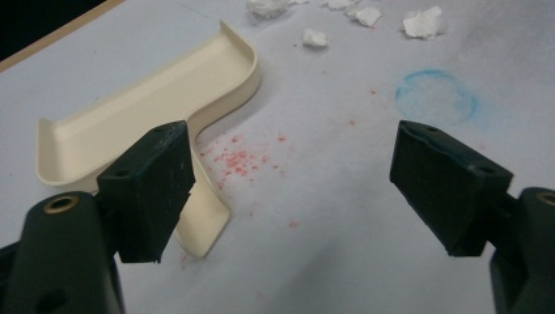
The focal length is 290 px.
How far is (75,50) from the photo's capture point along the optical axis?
1.061ft

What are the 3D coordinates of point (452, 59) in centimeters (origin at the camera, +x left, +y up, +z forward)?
(-11.8, 6.6, 19.1)

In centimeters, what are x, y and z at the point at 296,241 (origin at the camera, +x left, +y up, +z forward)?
(-1.0, -4.3, 14.7)

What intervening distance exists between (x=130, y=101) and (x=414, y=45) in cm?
23.3

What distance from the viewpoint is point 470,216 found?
0.248 ft

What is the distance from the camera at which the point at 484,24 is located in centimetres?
20.3

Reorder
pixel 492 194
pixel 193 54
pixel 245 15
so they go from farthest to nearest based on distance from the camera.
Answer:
pixel 245 15 → pixel 193 54 → pixel 492 194

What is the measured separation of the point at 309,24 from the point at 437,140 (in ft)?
0.649

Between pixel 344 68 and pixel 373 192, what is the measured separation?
0.102m

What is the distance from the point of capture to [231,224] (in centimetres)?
16.0

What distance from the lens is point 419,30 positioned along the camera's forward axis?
0.699 ft

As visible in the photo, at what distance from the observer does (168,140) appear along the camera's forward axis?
0.091 m

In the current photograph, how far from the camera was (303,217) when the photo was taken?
153 mm

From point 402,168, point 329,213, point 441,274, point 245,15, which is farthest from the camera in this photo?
point 245,15

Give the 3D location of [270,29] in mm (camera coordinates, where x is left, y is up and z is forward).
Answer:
(7, 117, 258)

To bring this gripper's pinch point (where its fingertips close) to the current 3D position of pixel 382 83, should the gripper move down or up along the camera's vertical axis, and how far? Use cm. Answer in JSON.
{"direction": "up", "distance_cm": 4.6}

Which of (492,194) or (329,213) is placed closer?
(492,194)

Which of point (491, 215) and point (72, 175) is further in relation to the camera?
point (72, 175)

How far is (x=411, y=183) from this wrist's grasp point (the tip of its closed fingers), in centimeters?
4.5

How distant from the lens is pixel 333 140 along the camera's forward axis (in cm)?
17.6

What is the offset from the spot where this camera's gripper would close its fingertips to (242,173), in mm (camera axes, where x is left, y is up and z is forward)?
(26, -15, 70)

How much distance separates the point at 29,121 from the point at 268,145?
0.240 metres

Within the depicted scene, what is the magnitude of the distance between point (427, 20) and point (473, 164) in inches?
7.42

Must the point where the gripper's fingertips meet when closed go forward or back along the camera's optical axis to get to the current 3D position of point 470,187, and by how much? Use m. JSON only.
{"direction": "back", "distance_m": 0.034}

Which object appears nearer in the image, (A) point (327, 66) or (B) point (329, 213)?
(B) point (329, 213)

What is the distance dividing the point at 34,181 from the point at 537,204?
28.9 centimetres

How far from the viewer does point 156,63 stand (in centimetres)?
27.0
